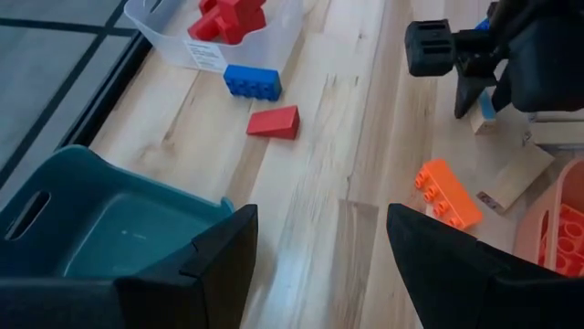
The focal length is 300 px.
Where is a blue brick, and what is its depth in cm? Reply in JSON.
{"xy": [253, 82], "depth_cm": 34.6}
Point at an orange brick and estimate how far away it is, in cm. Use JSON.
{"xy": [448, 191], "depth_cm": 25.9}
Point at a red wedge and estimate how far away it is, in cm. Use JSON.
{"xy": [273, 122], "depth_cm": 33.1}
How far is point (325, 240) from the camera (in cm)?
28.4
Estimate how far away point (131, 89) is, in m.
0.40
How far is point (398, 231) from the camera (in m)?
0.10
